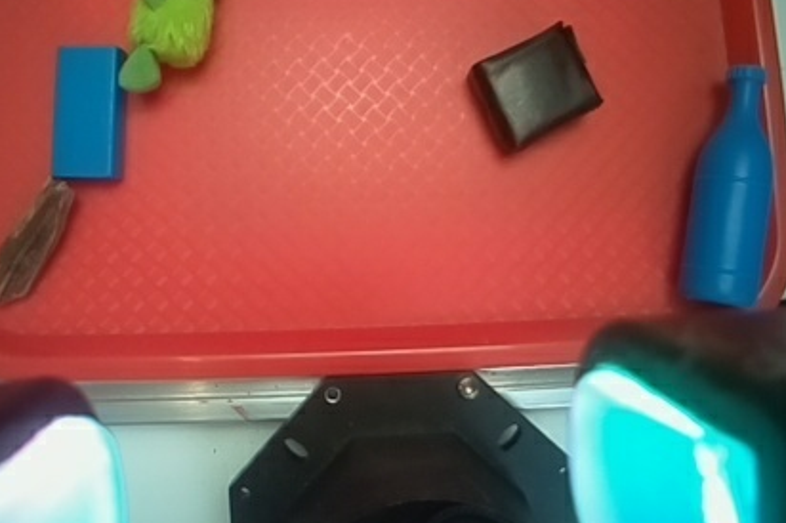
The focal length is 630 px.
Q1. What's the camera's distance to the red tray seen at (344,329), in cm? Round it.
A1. 29 cm

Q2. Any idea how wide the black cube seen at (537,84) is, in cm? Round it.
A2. 5 cm

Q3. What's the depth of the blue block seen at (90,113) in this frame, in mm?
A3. 285 mm

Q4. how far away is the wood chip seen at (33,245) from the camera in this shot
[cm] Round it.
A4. 28 cm

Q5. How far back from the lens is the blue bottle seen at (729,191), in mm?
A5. 279 mm

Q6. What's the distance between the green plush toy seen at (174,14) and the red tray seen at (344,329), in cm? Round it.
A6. 16 cm

